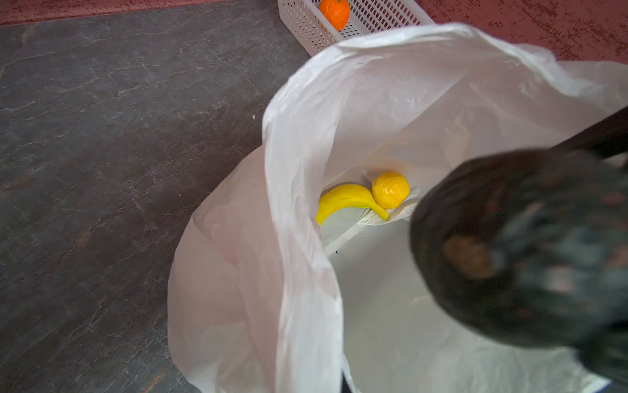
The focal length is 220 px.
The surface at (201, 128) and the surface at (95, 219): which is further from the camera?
the surface at (201, 128)
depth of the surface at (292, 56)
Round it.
47 centimetres
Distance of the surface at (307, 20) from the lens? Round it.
41 centimetres
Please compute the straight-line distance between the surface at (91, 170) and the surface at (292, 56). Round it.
39 centimetres
